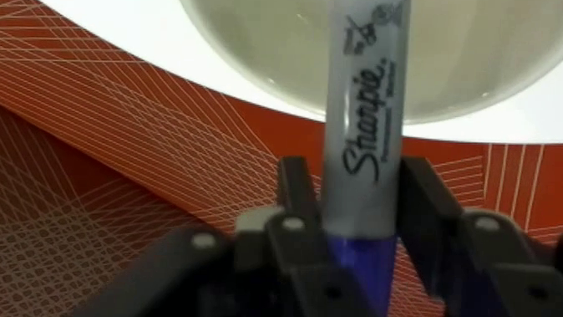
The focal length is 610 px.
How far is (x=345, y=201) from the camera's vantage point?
0.161m

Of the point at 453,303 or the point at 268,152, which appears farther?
the point at 268,152

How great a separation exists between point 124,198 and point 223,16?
70.3cm

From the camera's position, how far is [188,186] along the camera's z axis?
2.816 ft

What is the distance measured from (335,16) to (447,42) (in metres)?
0.076

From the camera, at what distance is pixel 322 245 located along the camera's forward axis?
4.84 inches

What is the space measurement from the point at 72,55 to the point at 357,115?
0.630m

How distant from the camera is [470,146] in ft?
2.244

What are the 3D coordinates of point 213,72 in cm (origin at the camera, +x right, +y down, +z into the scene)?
(-3.5, -4.4, 30.8)

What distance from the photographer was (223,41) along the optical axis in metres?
0.208

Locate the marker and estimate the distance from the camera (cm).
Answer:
(368, 77), 15.4 cm

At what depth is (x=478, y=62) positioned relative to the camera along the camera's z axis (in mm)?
209

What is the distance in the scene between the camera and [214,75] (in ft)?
1.016

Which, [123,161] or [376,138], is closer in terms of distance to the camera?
[376,138]

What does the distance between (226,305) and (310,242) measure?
0.021 meters

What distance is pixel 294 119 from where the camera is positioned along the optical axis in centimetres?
71.2

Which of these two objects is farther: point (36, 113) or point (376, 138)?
point (36, 113)

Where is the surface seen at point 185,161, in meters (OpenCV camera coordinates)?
(-0.129, 0.003, 0.816)
